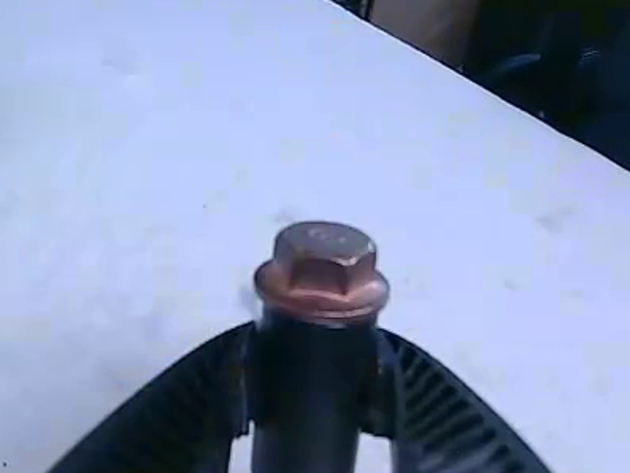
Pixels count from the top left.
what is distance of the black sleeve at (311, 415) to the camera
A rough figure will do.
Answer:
Approximately 5 inches
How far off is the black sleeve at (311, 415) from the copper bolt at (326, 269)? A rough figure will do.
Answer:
Approximately 1 inch
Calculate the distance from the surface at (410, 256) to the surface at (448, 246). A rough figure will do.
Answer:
Approximately 1 inch
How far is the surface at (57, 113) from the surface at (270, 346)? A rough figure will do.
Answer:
Approximately 11 inches
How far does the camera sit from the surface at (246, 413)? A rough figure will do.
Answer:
Approximately 5 inches
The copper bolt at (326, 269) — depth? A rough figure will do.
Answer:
Approximately 4 inches
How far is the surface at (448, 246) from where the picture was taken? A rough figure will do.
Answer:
Approximately 14 inches
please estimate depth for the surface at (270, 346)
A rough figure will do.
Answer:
Approximately 5 inches
